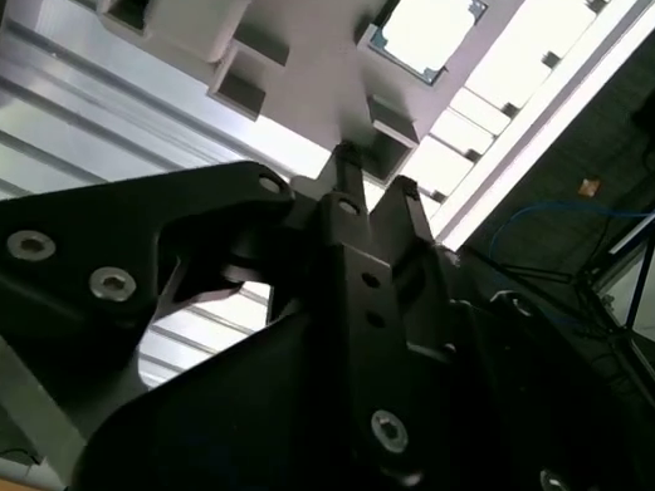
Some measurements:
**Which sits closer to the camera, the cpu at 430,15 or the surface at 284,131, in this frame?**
The cpu at 430,15 is the nearer one.

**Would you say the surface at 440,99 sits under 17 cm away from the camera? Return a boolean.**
False

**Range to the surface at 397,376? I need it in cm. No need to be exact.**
It's roughly 8 cm from the lens.

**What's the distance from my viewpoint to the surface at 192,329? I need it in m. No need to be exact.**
0.45 m, roughly.

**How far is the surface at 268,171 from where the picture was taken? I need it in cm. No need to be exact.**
About 12 cm.

